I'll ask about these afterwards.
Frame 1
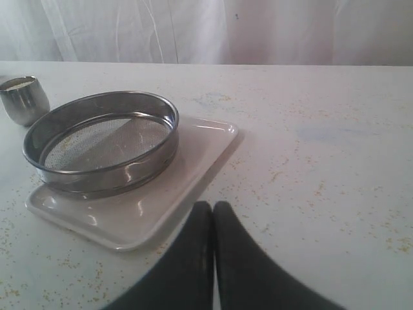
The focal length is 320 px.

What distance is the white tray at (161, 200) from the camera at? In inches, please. 14.9 inches.
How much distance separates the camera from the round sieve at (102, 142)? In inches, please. 19.6 inches.
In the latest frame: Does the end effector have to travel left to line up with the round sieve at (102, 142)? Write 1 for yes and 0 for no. 1
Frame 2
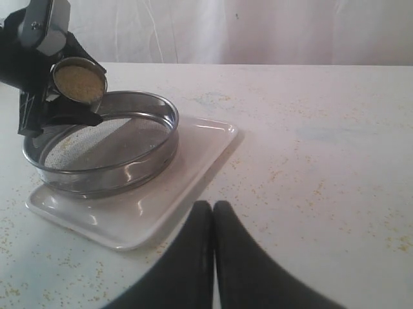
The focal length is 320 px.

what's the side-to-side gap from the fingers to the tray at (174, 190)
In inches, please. 1.5 inches to the left.
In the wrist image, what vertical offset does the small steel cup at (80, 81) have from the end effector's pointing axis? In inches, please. 0.4 inches up.
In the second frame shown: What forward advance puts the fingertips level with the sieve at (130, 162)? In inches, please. 9.1 inches.
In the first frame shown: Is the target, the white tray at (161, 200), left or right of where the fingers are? Left.
